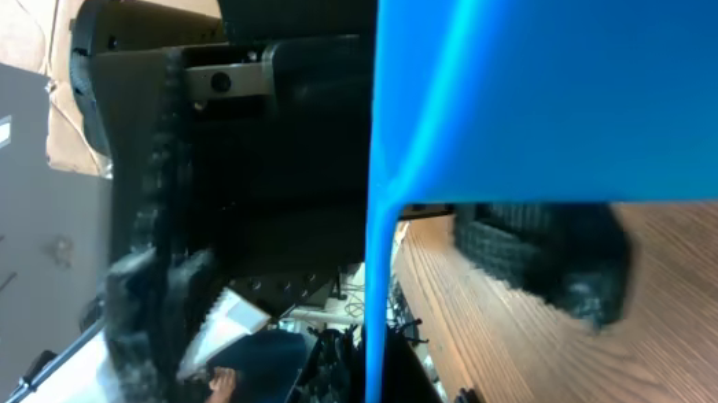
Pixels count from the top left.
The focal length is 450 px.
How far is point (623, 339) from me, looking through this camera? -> 15.2 inches, roughly.
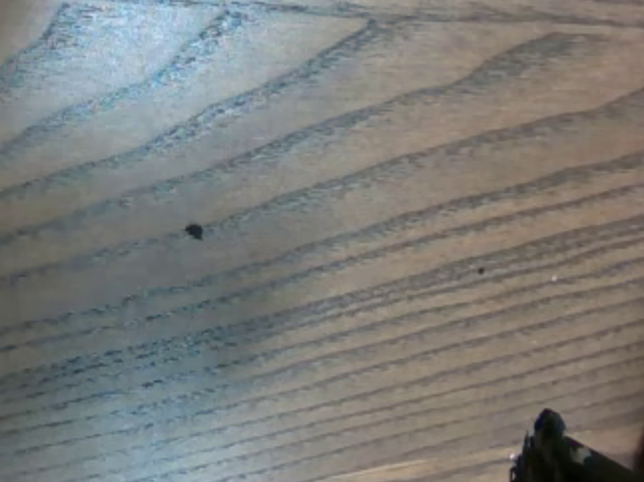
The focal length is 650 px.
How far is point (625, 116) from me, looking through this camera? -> 7.2 inches, roughly.
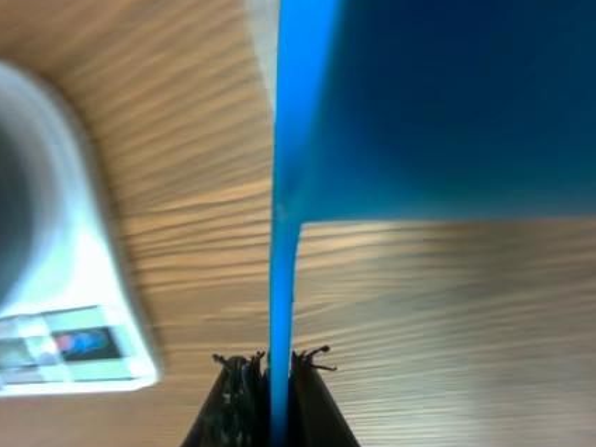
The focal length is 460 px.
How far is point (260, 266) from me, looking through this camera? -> 10.0 inches, roughly.
